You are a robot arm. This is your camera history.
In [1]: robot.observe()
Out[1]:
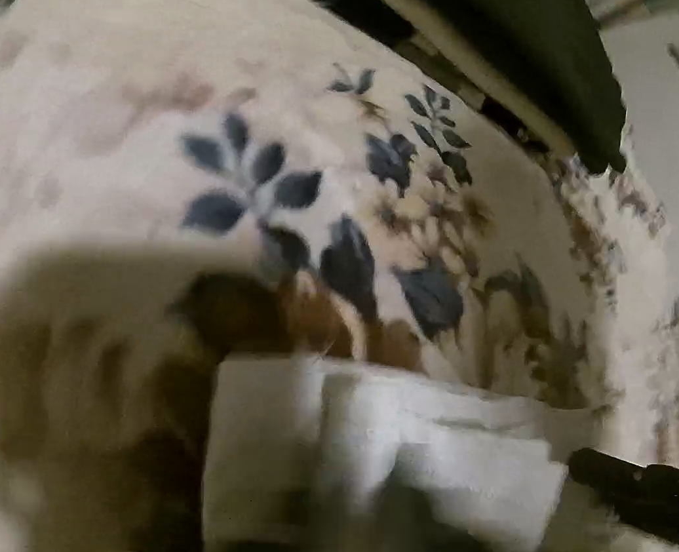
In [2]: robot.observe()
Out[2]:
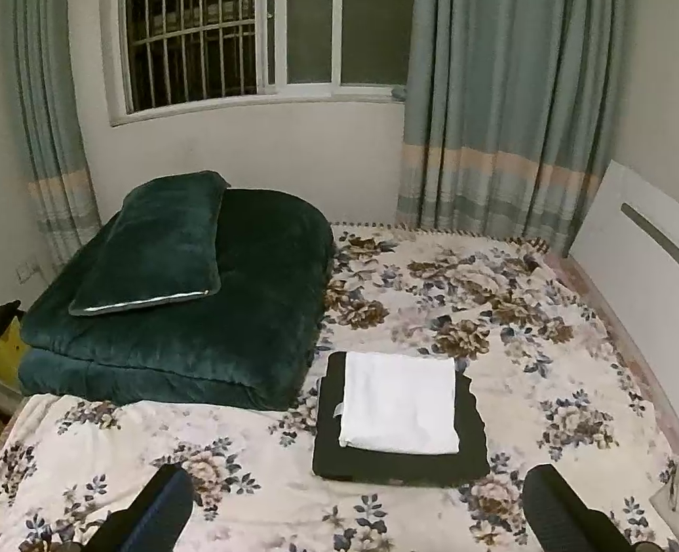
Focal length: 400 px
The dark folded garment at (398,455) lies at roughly 634 millimeters from the camera.
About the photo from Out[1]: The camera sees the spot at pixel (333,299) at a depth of 168 millimeters.
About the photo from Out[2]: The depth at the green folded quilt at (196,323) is 857 millimeters.
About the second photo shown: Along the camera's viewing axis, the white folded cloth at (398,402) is 671 millimeters out.
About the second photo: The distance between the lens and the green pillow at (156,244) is 969 millimeters.
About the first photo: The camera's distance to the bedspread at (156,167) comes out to 142 millimeters.
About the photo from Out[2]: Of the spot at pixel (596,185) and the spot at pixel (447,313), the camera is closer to the spot at pixel (447,313).
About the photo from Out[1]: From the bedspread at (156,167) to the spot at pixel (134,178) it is 10 millimeters.
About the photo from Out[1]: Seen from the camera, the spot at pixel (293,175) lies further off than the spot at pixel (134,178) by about 43 millimeters.
